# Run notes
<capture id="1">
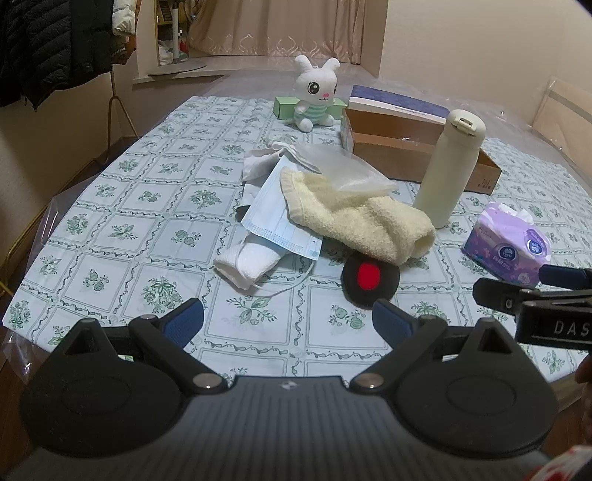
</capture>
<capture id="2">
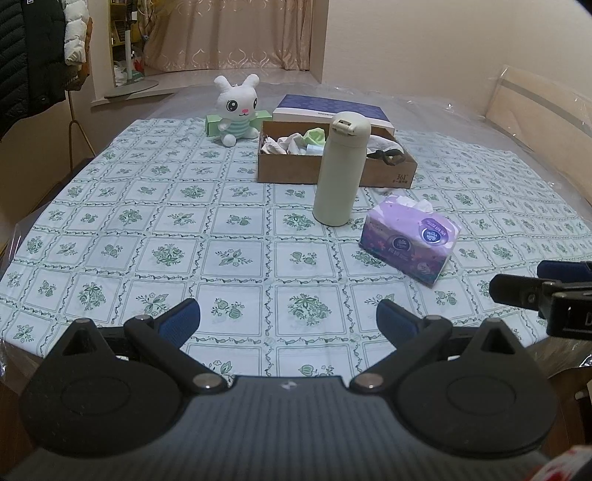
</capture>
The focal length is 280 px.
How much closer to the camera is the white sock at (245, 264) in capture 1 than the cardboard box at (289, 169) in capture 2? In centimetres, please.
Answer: 24.9 centimeters
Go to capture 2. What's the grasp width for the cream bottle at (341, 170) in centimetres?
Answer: 6.5 centimeters
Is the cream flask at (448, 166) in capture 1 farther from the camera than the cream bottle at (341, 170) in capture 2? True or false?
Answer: False
